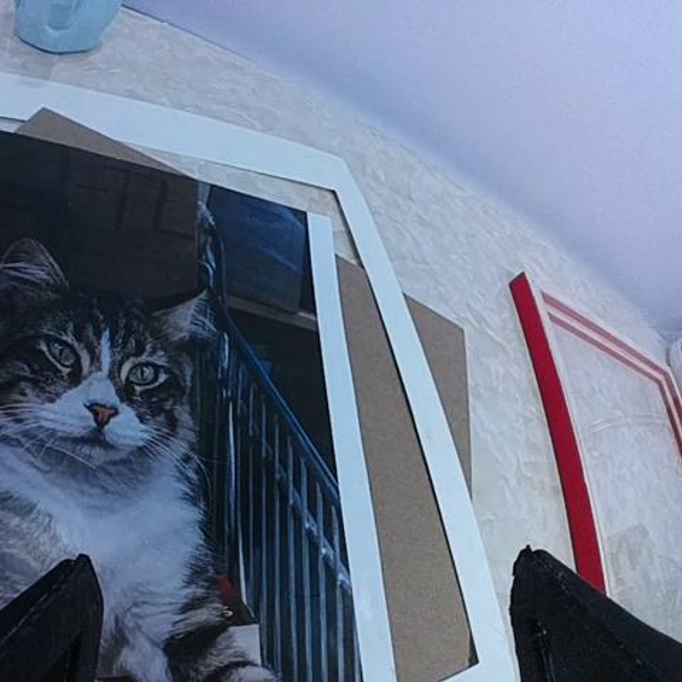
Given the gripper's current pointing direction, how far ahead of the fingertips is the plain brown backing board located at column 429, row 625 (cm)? 5.8
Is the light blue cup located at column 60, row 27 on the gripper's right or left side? left
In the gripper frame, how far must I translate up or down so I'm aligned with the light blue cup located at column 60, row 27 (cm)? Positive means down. -15.8
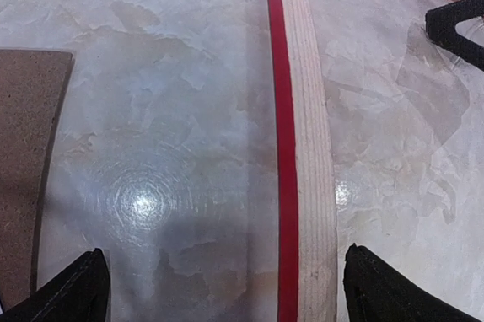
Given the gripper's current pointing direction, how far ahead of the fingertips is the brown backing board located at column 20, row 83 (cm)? 4.8
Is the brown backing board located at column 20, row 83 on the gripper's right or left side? left
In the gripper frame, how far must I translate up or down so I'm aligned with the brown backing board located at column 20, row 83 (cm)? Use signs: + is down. -5.3
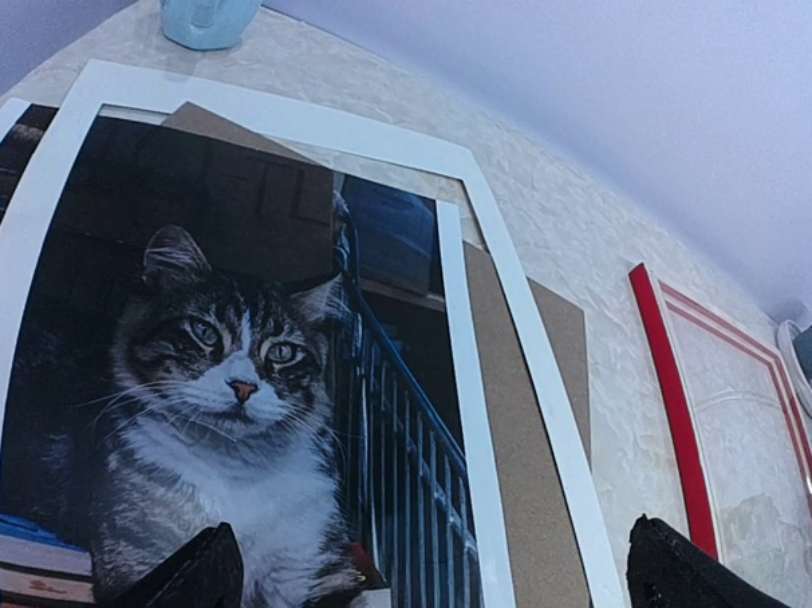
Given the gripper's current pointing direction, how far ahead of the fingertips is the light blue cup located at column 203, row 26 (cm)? 26.0
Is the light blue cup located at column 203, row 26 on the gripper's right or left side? left
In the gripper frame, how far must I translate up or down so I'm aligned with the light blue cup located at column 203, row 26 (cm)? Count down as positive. -15.8
